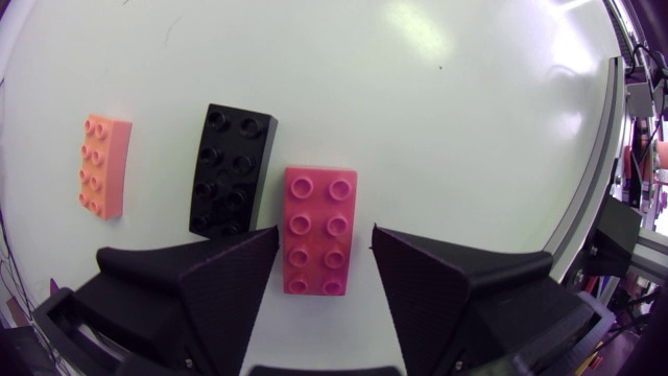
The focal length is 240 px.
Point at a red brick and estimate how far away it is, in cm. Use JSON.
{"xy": [320, 209], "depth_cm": 11.5}
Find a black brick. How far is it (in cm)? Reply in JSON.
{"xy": [232, 170], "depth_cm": 9.7}
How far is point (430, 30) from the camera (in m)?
0.114
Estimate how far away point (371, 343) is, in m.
0.131
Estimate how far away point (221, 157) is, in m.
0.098
